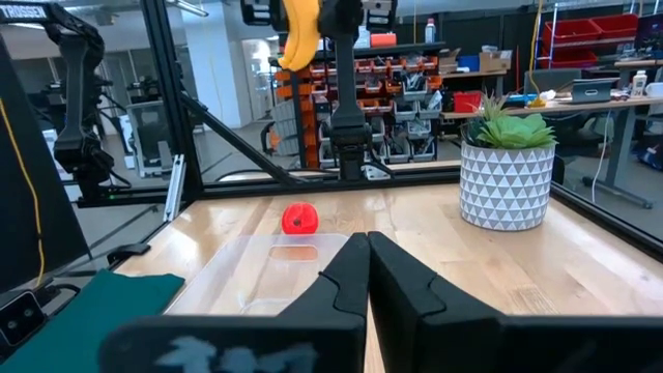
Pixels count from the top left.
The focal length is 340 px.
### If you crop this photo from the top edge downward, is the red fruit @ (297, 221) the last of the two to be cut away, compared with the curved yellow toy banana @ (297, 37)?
Yes

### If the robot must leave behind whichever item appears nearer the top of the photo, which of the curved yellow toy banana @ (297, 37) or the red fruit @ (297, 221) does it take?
The red fruit

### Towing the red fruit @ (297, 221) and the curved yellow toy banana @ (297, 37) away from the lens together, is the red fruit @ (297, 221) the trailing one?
No

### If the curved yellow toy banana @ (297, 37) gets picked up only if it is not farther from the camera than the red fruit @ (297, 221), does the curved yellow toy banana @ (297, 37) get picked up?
Yes

